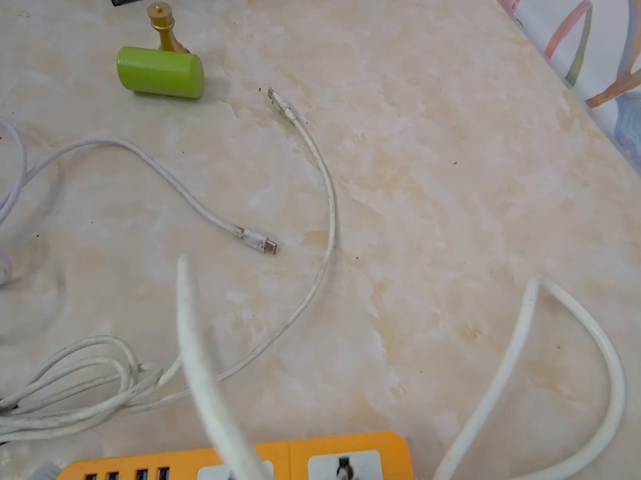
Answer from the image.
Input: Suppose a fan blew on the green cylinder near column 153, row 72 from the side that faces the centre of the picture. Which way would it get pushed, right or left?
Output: left
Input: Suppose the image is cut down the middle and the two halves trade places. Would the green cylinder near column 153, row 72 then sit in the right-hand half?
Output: yes
